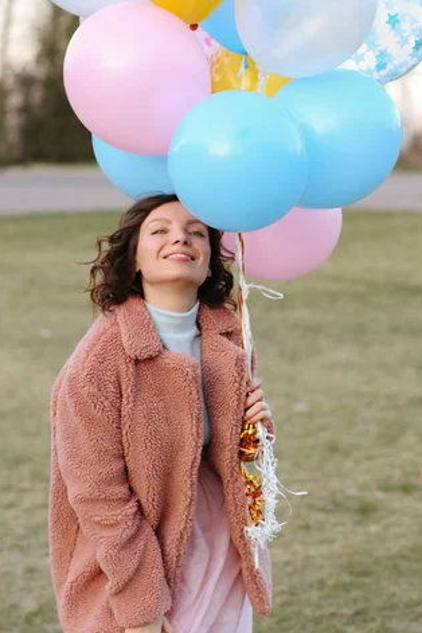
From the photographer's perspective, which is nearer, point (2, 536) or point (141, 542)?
point (141, 542)

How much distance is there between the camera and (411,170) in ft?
90.1

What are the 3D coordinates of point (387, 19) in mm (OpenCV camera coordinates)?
(397, -667, 2460)

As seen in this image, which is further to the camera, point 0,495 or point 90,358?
point 0,495

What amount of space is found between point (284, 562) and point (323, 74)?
220 cm

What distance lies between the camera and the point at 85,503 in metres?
2.06

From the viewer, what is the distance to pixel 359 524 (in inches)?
167

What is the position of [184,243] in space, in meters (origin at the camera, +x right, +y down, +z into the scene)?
(-0.05, -0.14, 2.17)

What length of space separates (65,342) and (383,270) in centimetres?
436

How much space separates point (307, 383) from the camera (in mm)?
6317

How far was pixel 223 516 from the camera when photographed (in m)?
2.25

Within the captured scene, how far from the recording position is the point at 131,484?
6.99 feet

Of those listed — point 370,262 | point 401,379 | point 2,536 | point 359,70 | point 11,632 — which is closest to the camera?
point 359,70

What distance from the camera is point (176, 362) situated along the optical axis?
2.11 m

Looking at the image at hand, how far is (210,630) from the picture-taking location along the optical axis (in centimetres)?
225

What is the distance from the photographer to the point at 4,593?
368cm

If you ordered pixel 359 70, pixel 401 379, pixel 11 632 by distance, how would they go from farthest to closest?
pixel 401 379, pixel 11 632, pixel 359 70

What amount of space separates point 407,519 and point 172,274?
247 cm

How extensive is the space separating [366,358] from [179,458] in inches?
195

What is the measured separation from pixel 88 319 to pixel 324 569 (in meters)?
4.45

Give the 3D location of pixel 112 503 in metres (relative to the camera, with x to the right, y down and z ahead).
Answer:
(-0.19, 0.35, 2.07)

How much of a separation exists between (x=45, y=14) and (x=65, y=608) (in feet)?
101
